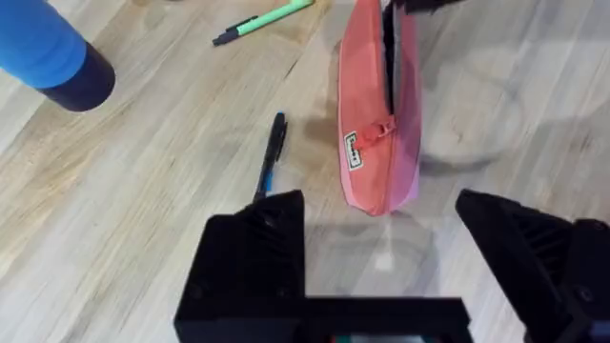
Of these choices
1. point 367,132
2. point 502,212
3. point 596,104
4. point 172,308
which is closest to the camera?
point 502,212

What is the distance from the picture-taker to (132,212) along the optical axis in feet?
1.225

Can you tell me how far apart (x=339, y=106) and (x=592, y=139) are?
0.292 m

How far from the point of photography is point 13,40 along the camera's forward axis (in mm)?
291

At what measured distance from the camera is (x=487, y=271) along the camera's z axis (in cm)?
36.0

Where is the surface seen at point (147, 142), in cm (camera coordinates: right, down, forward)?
(-17.5, -3.7, 39.2)

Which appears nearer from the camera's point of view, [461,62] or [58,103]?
[58,103]

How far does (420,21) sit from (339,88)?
15.5cm

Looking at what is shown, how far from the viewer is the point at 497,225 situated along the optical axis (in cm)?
16.1

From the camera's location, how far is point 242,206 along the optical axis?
0.375 m

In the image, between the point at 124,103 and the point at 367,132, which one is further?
the point at 124,103

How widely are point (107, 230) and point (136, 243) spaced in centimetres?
3.6

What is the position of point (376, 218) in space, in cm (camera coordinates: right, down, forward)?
(7.9, 4.7, 37.3)

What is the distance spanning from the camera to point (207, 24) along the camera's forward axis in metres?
0.429

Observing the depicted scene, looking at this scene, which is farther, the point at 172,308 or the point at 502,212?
the point at 172,308

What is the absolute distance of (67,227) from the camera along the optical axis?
0.370 meters

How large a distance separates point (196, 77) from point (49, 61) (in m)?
0.142

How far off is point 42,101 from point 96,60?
0.303ft

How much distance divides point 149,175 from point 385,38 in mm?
284

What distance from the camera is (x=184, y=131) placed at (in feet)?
1.297

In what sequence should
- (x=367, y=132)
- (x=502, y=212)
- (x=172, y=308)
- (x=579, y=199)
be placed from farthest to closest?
(x=579, y=199) → (x=172, y=308) → (x=367, y=132) → (x=502, y=212)

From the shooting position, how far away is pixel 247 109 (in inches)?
15.83

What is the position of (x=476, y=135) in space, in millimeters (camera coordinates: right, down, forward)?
(198, -45, 395)
